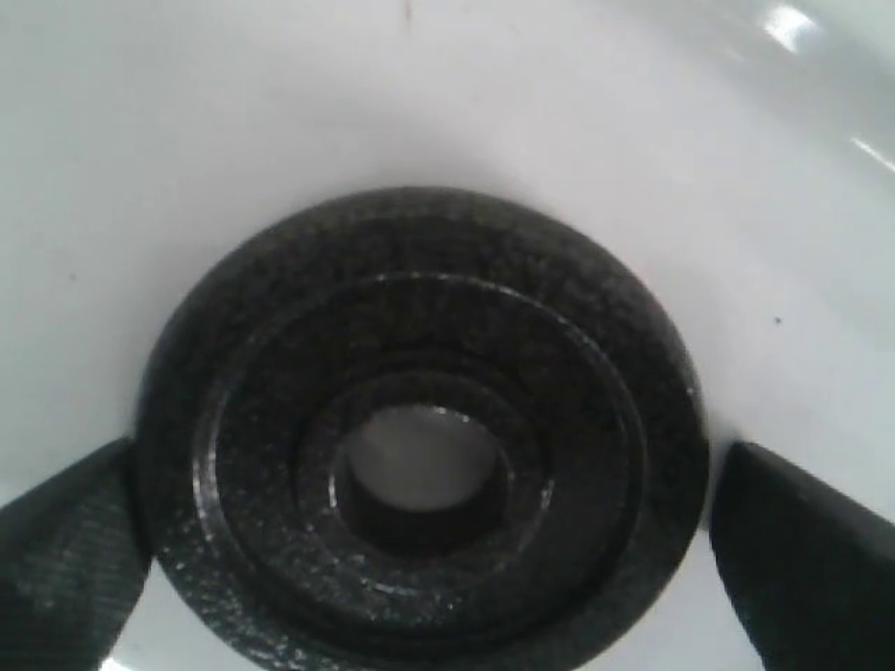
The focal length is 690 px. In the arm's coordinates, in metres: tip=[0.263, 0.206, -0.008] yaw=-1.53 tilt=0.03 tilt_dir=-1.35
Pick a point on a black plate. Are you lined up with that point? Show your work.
Black plate: pixel (421, 252)
Spot straight below the gripper: (441, 488)
Gap right in the picture: about -0.004 m
Gap up in the picture: about 0.046 m
Picture right, in the arm's axes = (cos(yaw), sin(yaw)) = (cos(-1.53), sin(-1.53)) = (0.041, -0.999)
Picture up, in the arm's axes = (-sin(yaw), cos(yaw)) = (0.999, 0.041)
Move = gap right * picture right + gap up * picture up = -0.004 * (0.041, -0.999) + 0.046 * (0.999, 0.041) = (0.046, 0.006) m
New position = tip + move = (0.263, 0.206) + (0.046, 0.006) = (0.309, 0.212) m
Length of the move = sqrt(0.046^2 + 0.006^2) = 0.046 m
Lined up (within 0.02 m)? 0.046 >= 0.02, so no
